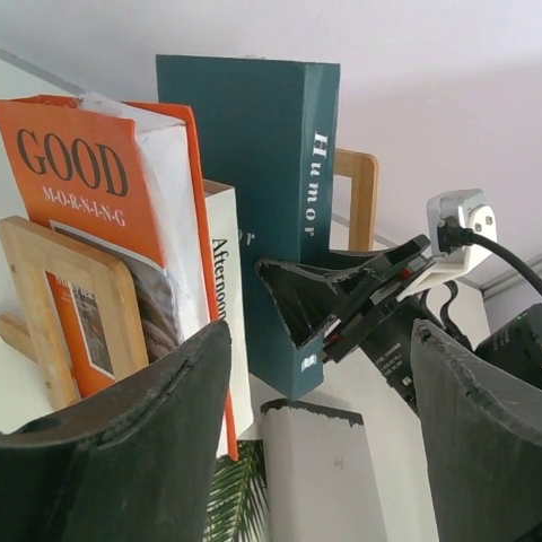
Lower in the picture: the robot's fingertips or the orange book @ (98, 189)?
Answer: the robot's fingertips
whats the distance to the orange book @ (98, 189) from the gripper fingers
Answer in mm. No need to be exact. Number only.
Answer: 218
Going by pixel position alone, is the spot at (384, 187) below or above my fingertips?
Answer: above
